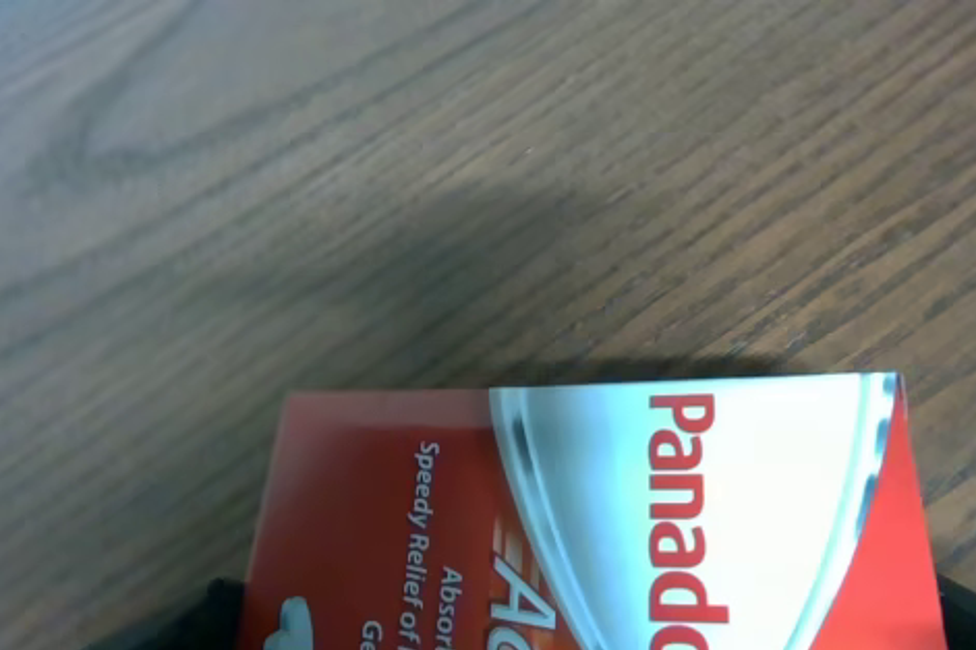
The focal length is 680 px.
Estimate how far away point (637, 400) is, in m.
0.09
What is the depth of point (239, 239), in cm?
15.6
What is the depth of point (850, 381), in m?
0.08
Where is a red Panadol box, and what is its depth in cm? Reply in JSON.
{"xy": [581, 566], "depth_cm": 8.0}
